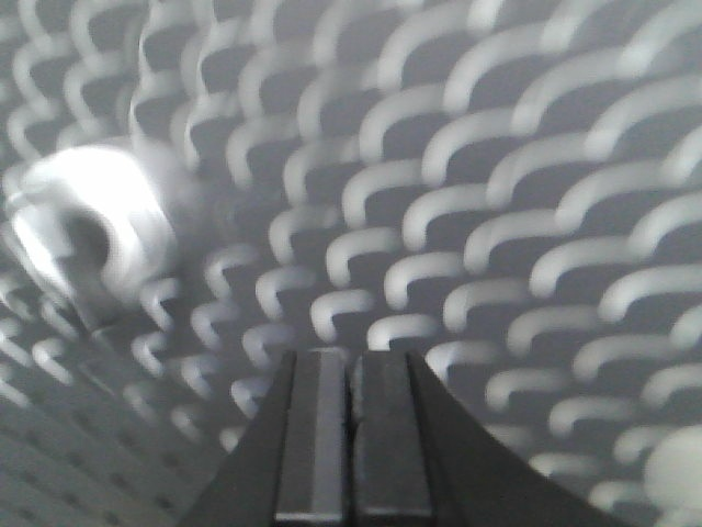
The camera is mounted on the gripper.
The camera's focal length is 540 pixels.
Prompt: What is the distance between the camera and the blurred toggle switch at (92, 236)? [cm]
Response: about 15.9 cm

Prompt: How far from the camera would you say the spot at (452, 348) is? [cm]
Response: about 15.9 cm

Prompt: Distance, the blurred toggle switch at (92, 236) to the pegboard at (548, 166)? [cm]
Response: about 12.9 cm

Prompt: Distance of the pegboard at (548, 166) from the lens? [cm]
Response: about 14.0 cm

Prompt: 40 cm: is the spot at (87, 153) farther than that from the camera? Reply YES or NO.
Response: NO

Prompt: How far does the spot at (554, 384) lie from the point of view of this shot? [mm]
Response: about 153 mm

